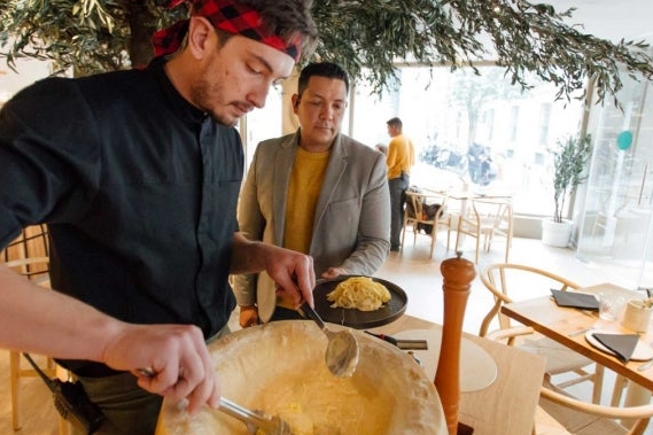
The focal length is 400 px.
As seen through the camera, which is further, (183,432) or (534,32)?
(534,32)

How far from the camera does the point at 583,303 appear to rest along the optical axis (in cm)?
231

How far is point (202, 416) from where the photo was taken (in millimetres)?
650

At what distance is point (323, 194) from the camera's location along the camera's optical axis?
1.81m

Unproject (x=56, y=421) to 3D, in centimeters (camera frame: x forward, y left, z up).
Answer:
(226, 156, -118)

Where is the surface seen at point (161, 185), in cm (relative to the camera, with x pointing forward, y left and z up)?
(89, 38, 7)

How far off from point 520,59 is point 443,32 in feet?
1.05

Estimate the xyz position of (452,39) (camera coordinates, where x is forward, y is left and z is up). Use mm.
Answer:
(1708, -523, 744)

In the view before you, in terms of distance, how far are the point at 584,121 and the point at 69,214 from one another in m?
7.46

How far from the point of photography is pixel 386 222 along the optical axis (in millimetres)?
1947

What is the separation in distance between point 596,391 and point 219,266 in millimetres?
2448

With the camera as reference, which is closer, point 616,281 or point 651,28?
point 651,28

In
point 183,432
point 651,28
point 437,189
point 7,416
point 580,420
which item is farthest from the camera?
point 437,189

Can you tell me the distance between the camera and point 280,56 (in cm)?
94

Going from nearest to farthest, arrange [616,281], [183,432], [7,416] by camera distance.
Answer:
[183,432], [7,416], [616,281]

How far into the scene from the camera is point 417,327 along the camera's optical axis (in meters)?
1.50

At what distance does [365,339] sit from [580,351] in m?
1.57

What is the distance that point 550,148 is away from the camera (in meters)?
6.79

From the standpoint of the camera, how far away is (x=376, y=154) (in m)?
1.93

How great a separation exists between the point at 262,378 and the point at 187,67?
2.41ft

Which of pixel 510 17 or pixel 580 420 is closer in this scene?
pixel 510 17

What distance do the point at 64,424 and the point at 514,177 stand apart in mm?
7481

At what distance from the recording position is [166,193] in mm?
905
